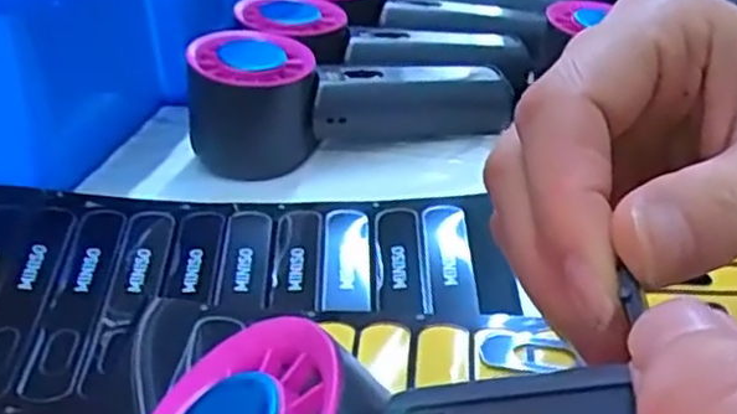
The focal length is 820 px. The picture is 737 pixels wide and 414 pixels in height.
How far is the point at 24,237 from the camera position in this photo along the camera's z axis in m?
0.322

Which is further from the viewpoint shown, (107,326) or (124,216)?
(124,216)

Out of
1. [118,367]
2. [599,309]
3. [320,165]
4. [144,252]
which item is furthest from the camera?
[320,165]

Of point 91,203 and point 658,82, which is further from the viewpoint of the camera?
point 91,203

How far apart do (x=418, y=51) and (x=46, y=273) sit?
21.9 cm

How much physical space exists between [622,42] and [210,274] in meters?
0.203

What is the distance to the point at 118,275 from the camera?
313mm

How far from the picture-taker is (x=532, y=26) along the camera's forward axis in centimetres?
47.1

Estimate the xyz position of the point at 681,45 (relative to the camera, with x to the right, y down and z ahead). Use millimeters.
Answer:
(63, -32, 161)

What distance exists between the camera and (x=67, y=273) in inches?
12.28

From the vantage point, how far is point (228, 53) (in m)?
0.379

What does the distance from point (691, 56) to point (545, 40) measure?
1.042 feet

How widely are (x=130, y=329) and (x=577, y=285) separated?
195 millimetres

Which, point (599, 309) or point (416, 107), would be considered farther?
point (416, 107)

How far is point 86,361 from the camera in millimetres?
285

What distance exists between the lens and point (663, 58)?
0.526 ft

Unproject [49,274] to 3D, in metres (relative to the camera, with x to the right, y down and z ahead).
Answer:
(-0.119, 0.025, 0.310)

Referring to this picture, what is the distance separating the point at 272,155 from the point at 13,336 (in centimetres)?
14.4

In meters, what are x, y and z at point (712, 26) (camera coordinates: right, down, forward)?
(0.070, -0.037, 0.163)

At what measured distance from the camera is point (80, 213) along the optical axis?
13.12 inches

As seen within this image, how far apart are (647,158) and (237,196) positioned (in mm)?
240

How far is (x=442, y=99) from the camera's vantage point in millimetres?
400

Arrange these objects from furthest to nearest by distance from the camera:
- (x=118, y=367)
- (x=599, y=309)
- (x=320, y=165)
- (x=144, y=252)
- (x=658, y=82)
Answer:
(x=320, y=165)
(x=144, y=252)
(x=118, y=367)
(x=658, y=82)
(x=599, y=309)
